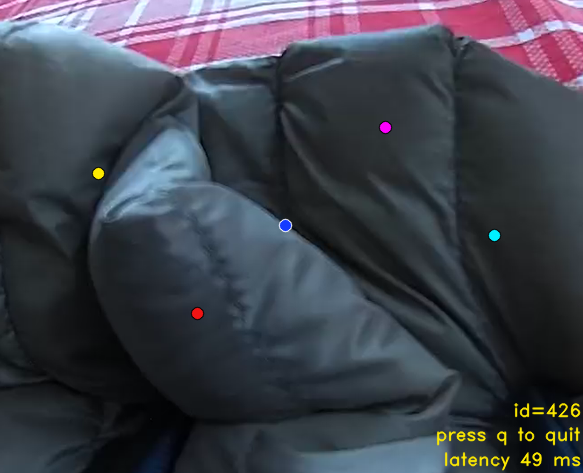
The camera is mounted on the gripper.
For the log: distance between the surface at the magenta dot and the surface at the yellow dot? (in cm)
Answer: ~6 centimeters
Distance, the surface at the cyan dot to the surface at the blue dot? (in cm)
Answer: ~4 centimeters
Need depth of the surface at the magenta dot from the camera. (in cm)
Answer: ~11 centimeters
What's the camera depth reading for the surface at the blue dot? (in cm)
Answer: ~10 centimeters
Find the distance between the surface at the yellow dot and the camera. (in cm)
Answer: ~11 centimeters
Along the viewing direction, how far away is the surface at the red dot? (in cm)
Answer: ~9 centimeters
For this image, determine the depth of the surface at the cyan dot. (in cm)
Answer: ~10 centimeters
